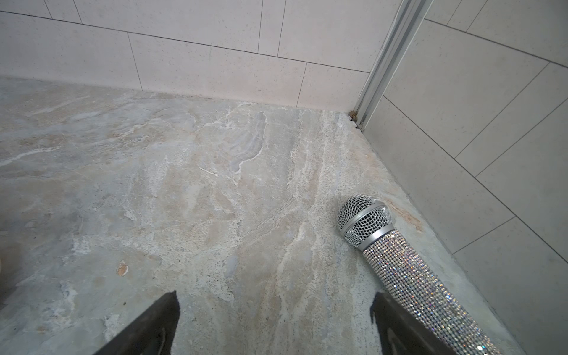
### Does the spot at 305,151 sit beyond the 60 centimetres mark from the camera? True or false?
false

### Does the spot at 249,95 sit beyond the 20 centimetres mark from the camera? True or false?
true

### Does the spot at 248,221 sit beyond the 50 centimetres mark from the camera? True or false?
false

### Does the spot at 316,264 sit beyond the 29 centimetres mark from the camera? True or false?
false

